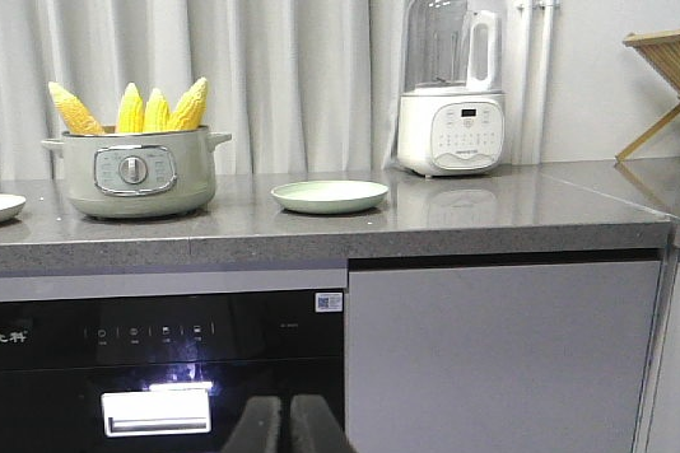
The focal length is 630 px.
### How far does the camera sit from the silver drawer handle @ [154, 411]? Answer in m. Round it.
0.98m.

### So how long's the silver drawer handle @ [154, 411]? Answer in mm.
165mm.

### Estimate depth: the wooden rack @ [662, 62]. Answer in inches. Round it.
52in.

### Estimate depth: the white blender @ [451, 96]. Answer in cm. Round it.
125cm.

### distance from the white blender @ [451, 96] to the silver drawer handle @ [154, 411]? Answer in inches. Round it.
33in.

